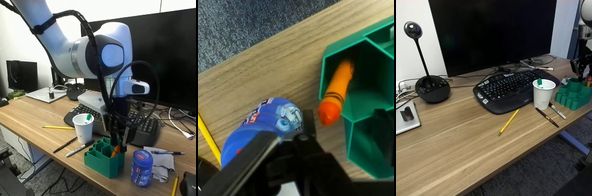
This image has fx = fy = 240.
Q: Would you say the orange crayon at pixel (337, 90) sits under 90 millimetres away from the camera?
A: No.
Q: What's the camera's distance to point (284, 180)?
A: Close to 120 millimetres.
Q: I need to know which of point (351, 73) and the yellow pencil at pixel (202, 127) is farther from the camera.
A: That's the yellow pencil at pixel (202, 127).
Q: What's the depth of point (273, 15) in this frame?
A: The camera is 993 millimetres from point (273, 15).
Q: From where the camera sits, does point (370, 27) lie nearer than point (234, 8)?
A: Yes.
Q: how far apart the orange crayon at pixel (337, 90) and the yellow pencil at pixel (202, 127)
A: 193 millimetres
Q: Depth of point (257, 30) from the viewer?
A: Looks like 1023 millimetres.
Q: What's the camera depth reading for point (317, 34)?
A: I'd estimate 251 millimetres.
